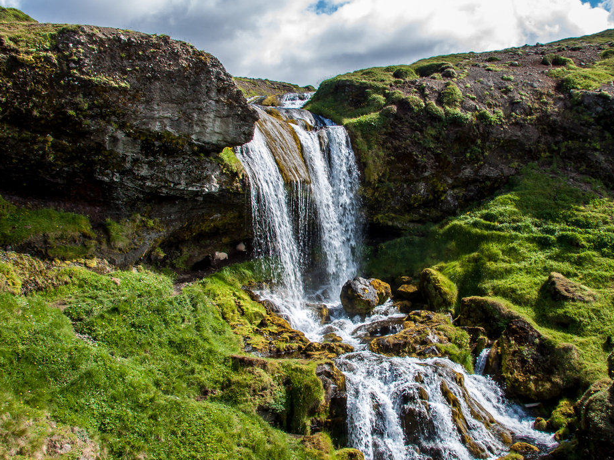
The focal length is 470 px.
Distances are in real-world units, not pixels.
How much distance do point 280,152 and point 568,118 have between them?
65.0ft

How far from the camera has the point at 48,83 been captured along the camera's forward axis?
17.4 m

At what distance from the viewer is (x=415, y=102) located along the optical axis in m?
29.2

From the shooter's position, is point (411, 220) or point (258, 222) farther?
point (411, 220)

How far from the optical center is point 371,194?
27.7 metres

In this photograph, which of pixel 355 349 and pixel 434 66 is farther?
pixel 434 66

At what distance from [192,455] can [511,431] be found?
9.14m

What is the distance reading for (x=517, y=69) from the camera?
117ft

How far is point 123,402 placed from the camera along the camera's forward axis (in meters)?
11.1

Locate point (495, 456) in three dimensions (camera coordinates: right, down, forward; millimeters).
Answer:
(5228, 6225, 12329)

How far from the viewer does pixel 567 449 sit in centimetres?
1157

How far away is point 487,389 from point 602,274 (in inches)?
381

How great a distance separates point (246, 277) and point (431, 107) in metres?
16.3

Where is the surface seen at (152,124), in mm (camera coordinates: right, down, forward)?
(-5905, -4170, 19270)

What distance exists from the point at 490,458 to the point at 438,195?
18.6 metres

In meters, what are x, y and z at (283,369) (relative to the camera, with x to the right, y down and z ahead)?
(-0.54, 3.80, 13.06)

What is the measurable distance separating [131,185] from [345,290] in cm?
1010

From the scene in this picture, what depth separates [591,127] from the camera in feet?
92.9

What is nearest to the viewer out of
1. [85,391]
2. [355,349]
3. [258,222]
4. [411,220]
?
[85,391]

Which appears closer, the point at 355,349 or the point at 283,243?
the point at 355,349

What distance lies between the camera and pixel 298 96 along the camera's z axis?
48798mm

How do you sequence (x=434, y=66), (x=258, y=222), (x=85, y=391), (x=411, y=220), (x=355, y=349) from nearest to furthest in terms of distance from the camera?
(x=85, y=391) < (x=355, y=349) < (x=258, y=222) < (x=411, y=220) < (x=434, y=66)

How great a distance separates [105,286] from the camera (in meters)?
16.1
